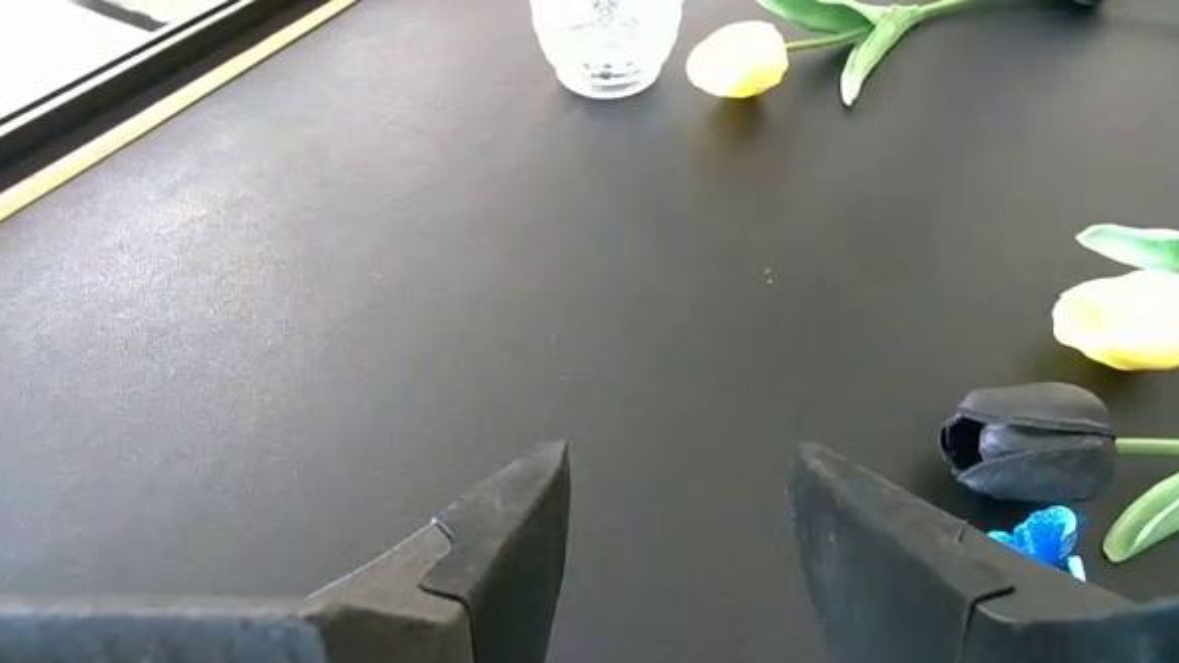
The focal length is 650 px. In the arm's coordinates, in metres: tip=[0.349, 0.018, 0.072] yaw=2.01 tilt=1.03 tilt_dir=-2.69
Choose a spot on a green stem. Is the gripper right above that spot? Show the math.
Green stem: at (1134, 446)
Going straight down, the gripper lands at: (671, 621)
Gap right in the picture ≈ 0.145 m
Gap up in the picture ≈ 0.050 m
Picture right, in the arm's axes = (cos(yaw), sin(yaw)) = (cos(2.01), sin(2.01)) = (-0.425, 0.905)
Picture up, in the arm's axes = (-sin(yaw), cos(yaw)) = (-0.905, -0.425)
Move = gap right × picture right + gap up × picture up = 0.145 × (-0.425, 0.905) + 0.050 × (-0.905, -0.425) = (-0.107, 0.110) m
Goal = tip + move = (0.349, 0.018) + (-0.107, 0.110) = (0.242, 0.128) m
Length of the move = √((-0.107)² + 0.110²) = 0.153 m
Lined up (within 0.02 m)? 0.153 ≥ 0.02, so no
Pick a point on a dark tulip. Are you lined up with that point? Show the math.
Dark tulip: at (1028, 435)
Going straight down, the gripper lands at: (671, 621)
Gap right in the picture ≈ 0.096 m
Gap up in the picture ≈ 0.039 m
Picture right, in the arm's axes = (cos(yaw), sin(yaw)) = (cos(2.01), sin(2.01)) = (-0.425, 0.905)
Picture up, in the arm's axes = (-sin(yaw), cos(yaw)) = (-0.905, -0.425)
Move = gap right × picture right + gap up × picture up = 0.096 × (-0.425, 0.905) + 0.039 × (-0.905, -0.425) = (-0.076, 0.070) m
Goal = tip + move = (0.349, 0.018) + (-0.076, 0.070) = (0.273, 0.088) m
Length of the move = √((-0.076)² + 0.070²) = 0.103 m
Lined up (within 0.02 m)? 0.103 ≥ 0.02, so no
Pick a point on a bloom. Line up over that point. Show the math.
Bloom: at (1130, 317)
Going straight down, the gripper lands at: (671, 621)
Gap right in the picture ≈ 0.143 m
Gap up in the picture ≈ 0.082 m
Picture right, in the arm's axes = (cos(yaw), sin(yaw)) = (cos(2.01), sin(2.01)) = (-0.425, 0.905)
Picture up, in the arm's axes = (-sin(yaw), cos(yaw)) = (-0.905, -0.425)
Move = gap right × picture right + gap up × picture up = 0.143 × (-0.425, 0.905) + 0.082 × (-0.905, -0.425) = (-0.135, 0.095) m
Goal = tip + move = (0.349, 0.018) + (-0.135, 0.095) = (0.214, 0.113) m
Length of the move = √((-0.135)² + 0.095²) = 0.165 m
Already lined up (within 0.02 m)? 0.165 ≥ 0.02, so no
